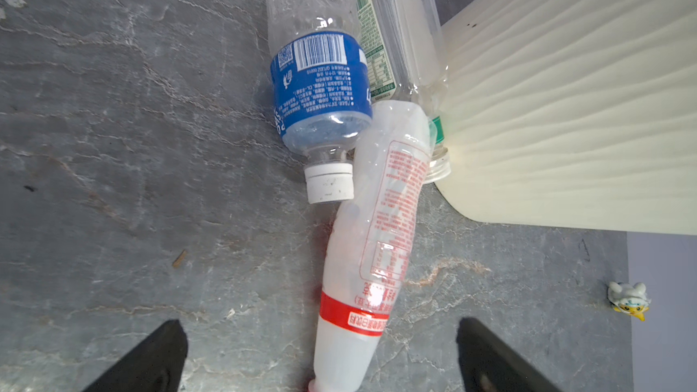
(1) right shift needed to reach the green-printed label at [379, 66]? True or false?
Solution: true
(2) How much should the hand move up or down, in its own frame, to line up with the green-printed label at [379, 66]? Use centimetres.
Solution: You'd move 6.6 cm up.
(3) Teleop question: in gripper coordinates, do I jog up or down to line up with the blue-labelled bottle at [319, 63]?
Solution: It's up in the gripper's frame.
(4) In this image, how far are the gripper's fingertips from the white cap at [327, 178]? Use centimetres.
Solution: 8.9 cm.
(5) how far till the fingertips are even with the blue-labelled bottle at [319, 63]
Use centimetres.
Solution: The blue-labelled bottle at [319, 63] is 10.5 cm ahead.
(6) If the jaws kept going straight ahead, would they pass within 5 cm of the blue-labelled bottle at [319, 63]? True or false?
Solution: false
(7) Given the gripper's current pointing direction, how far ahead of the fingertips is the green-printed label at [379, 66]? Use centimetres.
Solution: That'd be 16.7 cm.
